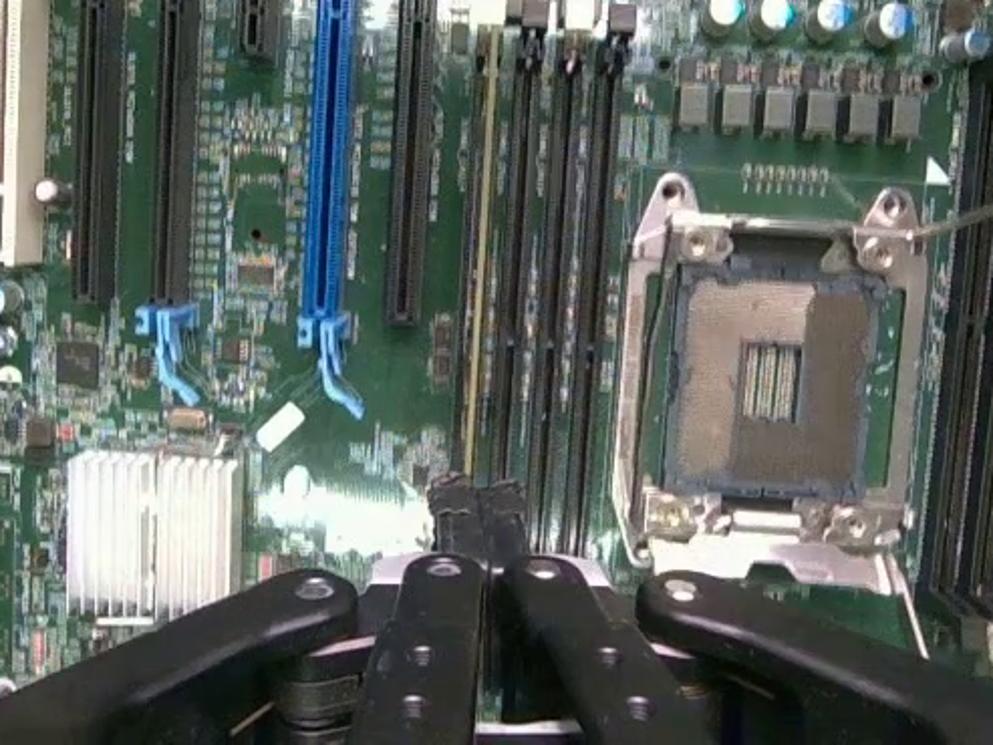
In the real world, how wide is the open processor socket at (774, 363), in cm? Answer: approximately 7.8 cm
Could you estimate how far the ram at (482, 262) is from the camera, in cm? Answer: approximately 20.5 cm
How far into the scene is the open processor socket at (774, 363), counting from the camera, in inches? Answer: approximately 8.0 in
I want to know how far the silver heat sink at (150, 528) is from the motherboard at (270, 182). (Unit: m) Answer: approximately 0.096 m
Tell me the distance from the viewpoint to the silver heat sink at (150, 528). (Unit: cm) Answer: approximately 20.6 cm
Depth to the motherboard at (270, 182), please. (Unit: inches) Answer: approximately 8.2 in
